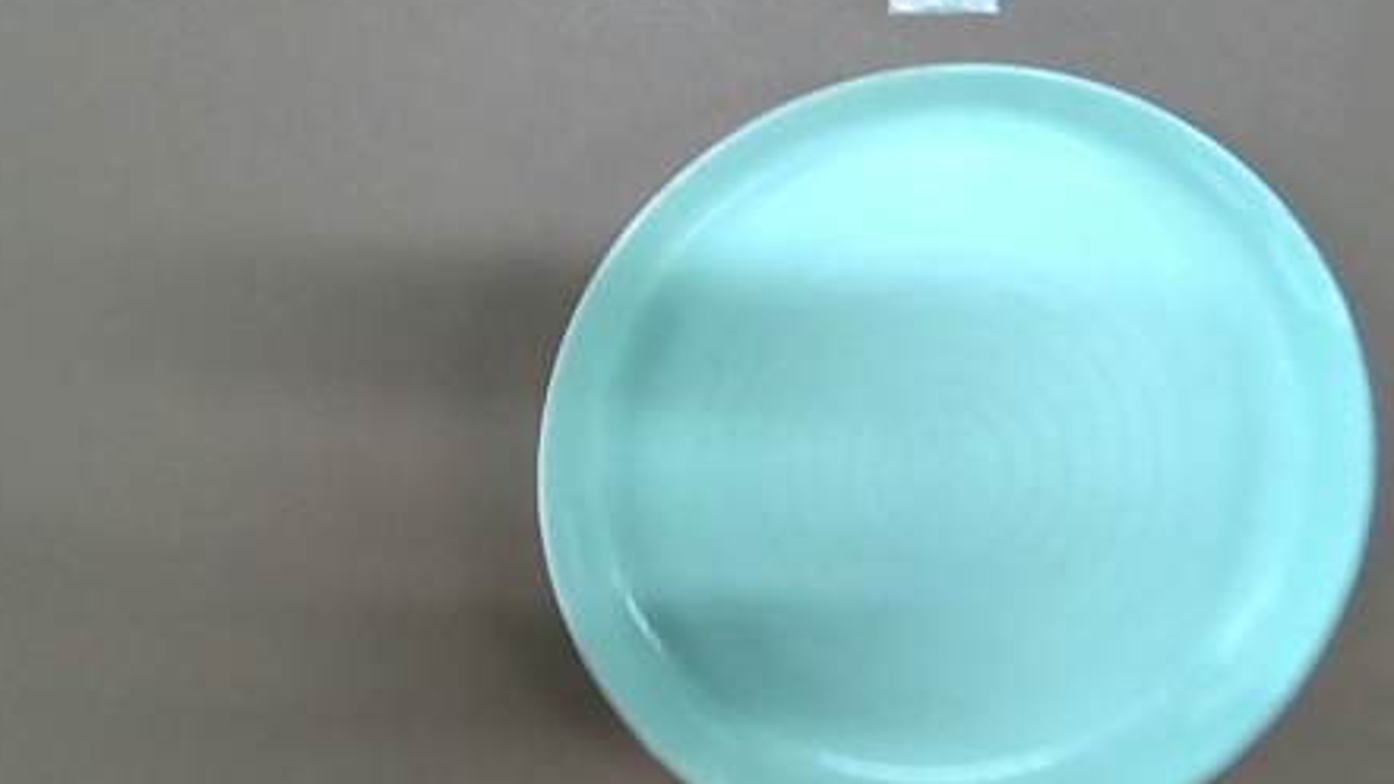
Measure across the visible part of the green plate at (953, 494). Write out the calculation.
Real span ≈ 18.7 cm
Edges: (549, 552), (1364, 374)
Span in pixels = √((1364 − 549)² + (552 − 374)²) = 834 px
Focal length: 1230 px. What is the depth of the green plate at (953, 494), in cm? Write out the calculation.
Depth = focal length × real span / span in pixels = 1230 × 18.7 / 834 = 27.6 cm
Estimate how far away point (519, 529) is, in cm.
29.6
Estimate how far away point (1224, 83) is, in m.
0.27
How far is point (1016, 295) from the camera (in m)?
0.28
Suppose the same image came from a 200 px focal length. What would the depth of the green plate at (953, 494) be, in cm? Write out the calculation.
Depth = focal length × real span / span in pixels = 200 × 18.7 / 834 = 4.5 cm
